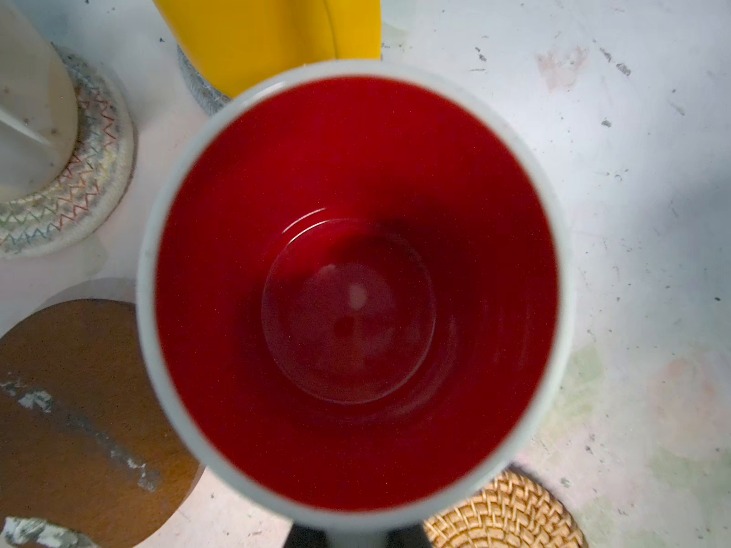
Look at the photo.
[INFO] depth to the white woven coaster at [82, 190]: 0.152 m
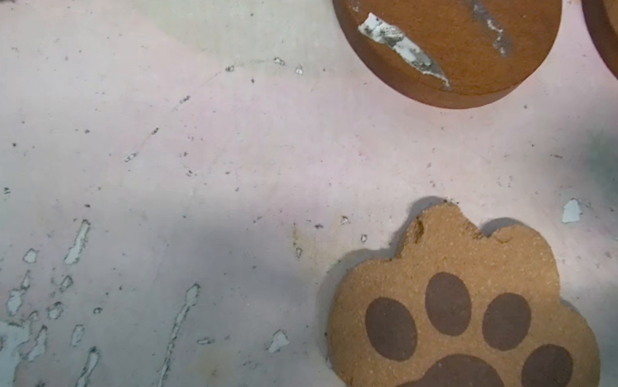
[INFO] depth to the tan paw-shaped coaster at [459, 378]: 0.147 m
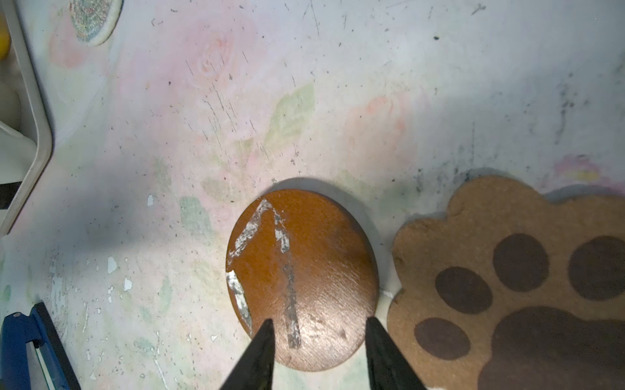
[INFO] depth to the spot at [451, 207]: 0.111 m
